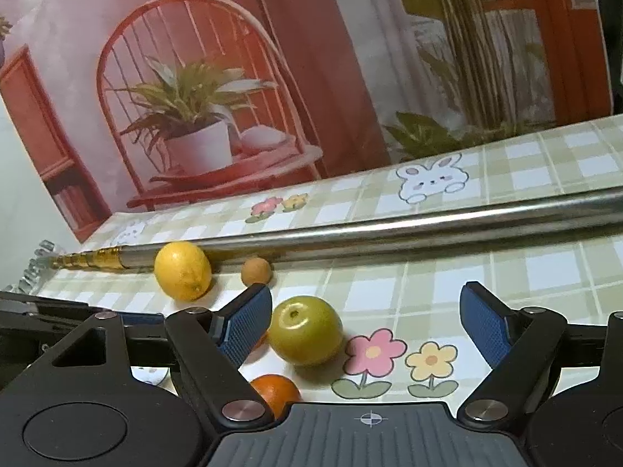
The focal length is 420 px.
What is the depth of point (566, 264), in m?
0.252
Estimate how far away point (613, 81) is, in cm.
77.2
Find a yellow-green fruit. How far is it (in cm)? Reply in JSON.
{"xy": [305, 329], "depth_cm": 23.3}
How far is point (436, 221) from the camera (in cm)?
30.2
